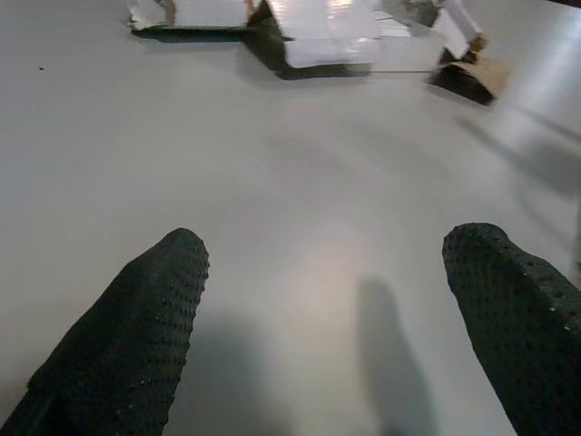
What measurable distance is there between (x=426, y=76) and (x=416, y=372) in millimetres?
290

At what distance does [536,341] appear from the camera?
65 millimetres

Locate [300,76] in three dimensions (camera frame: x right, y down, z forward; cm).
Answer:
(0.6, -11.3, 29.4)

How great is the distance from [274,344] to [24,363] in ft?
0.239

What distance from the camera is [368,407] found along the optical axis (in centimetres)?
11.3

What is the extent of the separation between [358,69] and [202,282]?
284 mm

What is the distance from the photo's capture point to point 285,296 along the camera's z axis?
0.136m

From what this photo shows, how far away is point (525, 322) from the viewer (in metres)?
0.068

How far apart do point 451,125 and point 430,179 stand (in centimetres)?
8.0

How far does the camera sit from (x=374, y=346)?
12.7 cm

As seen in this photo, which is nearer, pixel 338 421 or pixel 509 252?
pixel 509 252

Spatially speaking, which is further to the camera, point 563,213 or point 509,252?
point 563,213

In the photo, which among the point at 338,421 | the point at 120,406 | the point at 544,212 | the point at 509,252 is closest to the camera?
the point at 120,406

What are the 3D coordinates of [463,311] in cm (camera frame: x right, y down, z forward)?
(4.2, 2.3, 9.0)

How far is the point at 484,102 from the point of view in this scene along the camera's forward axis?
0.308 meters

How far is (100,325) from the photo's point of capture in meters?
0.060

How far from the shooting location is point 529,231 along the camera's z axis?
0.189m

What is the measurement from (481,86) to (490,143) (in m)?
0.107

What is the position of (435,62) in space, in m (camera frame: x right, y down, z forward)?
(0.141, -0.155, 0.365)

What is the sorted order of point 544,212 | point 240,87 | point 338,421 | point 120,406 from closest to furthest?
point 120,406 → point 338,421 → point 544,212 → point 240,87

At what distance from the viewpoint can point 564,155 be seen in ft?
0.845

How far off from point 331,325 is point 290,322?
0.015 metres
